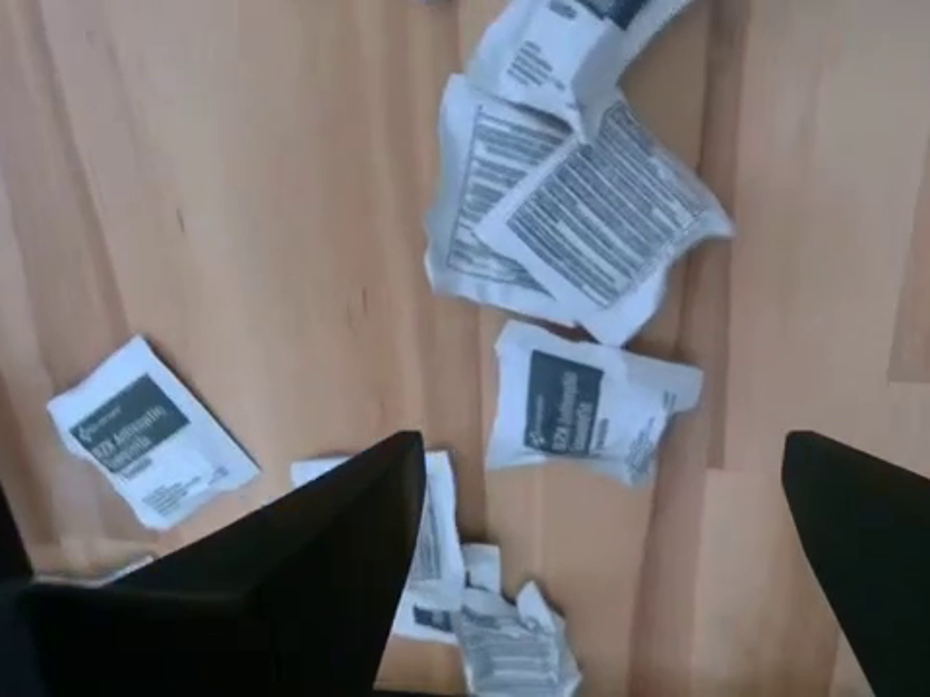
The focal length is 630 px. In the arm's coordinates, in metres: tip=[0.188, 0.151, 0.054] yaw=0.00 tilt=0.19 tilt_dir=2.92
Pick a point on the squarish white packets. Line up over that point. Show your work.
Squarish white packets: pixel (584, 403)
Going straight down, the gripper lands at: (636, 353)
Error right in the picture ~ -0.015 m
Error up in the picture ~ -0.016 m
Picture right, in the arm's axes = (cos(yaw), sin(yaw)) = (cos(0.00), sin(0.00)) = (1.000, 0.000)
Picture up, in the arm's axes = (-sin(yaw), cos(yaw)) = (0.000, 1.000)
Move = error right * picture right + error up * picture up = -0.015 * (1.000, 0.000) + (-0.016) * (0.000, 1.000) = (-0.015, -0.016) m
Goal = tip + move = (0.188, 0.151) + (-0.015, -0.016) = (0.173, 0.135) m
Length of the move = sqrt((-0.015)**2 + (-0.016)**2) = 0.022 m
Lined up before moving (within 0.02 m)? 0.022 >= 0.02, so no
